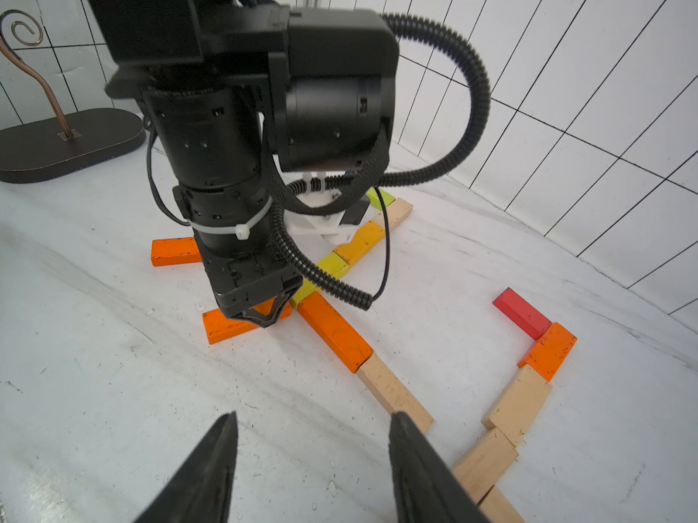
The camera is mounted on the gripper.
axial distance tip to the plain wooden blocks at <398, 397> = 13.2cm
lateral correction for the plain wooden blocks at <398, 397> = Right
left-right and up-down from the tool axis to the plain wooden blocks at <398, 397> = Right by 7.7cm, then down by 14.2cm
